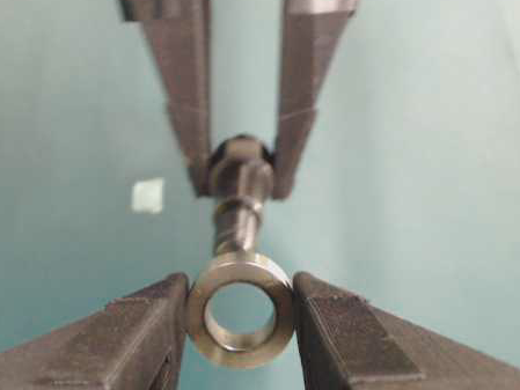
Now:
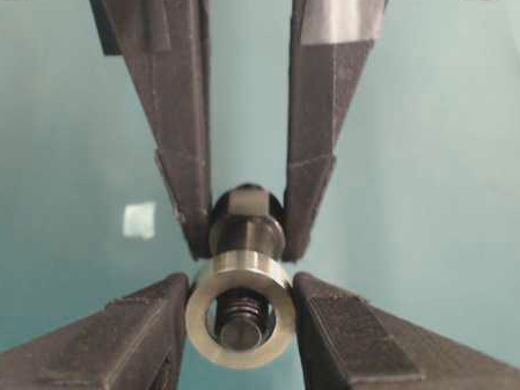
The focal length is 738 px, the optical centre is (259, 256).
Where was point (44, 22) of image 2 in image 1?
[58, 14]
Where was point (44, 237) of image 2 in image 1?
[60, 210]
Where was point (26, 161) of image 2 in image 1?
[42, 141]
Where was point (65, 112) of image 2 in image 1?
[78, 97]
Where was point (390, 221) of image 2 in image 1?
[382, 197]
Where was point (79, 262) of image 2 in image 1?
[92, 232]
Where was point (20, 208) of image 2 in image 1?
[37, 184]
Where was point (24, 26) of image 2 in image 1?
[40, 17]
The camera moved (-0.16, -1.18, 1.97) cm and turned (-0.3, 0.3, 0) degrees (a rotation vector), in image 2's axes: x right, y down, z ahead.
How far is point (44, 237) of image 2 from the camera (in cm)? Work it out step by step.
In image 1: (60, 210)
Lens distortion: small
Without the rotation = (60, 210) rotated by (0.3, -0.3, 0) degrees = (56, 206)
Disparity in y = 206 - 237 = -31 px
Pixels from centre = 206 - 256 = -50 px
Depth = (focal length × move down - pixels from centre × move ahead) / disparity = (738 × (-1.18) - (-50) × 1.97) / (-31) = (-870.84 - (-98.5)) / (-31) = -772.34 / (-31) = 24.9 cm
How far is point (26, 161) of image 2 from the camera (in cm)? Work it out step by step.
In image 1: (42, 141)
Lens distortion: small
Without the rotation = (42, 141) rotated by (0.3, -0.3, 0) degrees = (38, 137)
Disparity in y = 137 - 161 = -24 px
Pixels from centre = 137 - 256 = -119 px
Depth = (focal length × move down - pixels from centre × move ahead) / disparity = (738 × (-1.18) - (-119) × 1.97) / (-24) = (-870.84 - (-234.43)) / (-24) = -636.41 / (-24) = 26.5 cm
